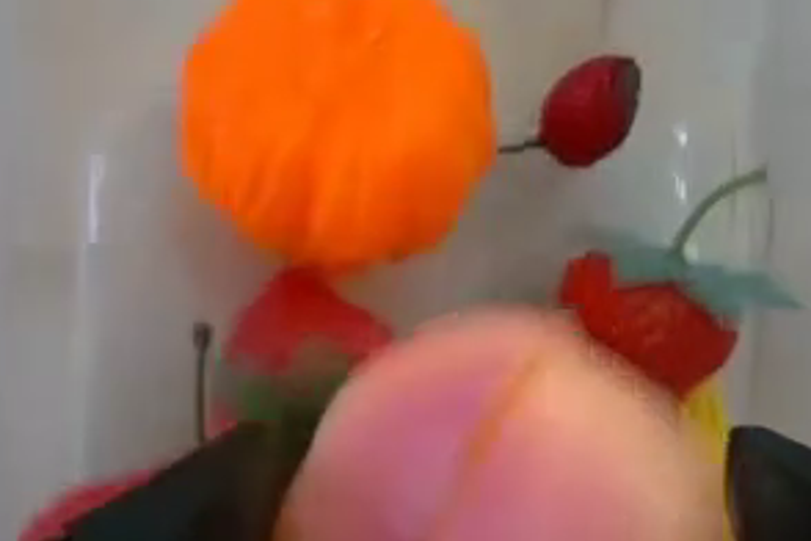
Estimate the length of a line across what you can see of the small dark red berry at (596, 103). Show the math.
Physical size ≈ 2.4 cm
Opposite edges: (552, 155), (633, 61)
Apparent size = sqrt((633 - 552)^2 + (155 - 61)^2) = 124 px
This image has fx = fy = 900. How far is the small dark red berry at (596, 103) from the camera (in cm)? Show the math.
Distance = focal length * physical size / apparent size = 900 * 2.4 / 124 = 17.4 cm
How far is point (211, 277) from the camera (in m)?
0.16
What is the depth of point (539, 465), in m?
0.09
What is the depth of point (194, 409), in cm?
15.5
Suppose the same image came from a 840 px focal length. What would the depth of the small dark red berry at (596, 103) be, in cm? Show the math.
Distance = focal length * physical size / apparent size = 840 * 2.4 / 124 = 16.3 cm
